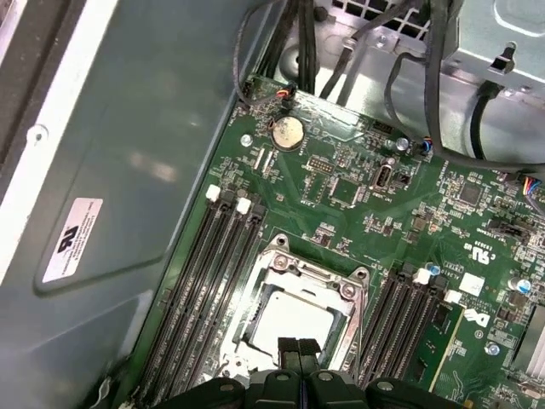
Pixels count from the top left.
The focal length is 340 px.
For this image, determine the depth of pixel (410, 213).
216 mm.
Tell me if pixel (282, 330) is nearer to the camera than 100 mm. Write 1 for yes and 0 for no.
0
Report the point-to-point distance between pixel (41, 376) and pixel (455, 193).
237 mm.
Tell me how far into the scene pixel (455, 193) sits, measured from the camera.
214 mm.
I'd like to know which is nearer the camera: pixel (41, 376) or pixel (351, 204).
Pixel (41, 376).
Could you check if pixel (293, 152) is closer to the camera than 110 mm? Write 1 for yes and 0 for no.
0
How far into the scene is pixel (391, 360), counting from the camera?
211 mm.
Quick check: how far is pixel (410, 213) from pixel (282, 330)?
110 mm.
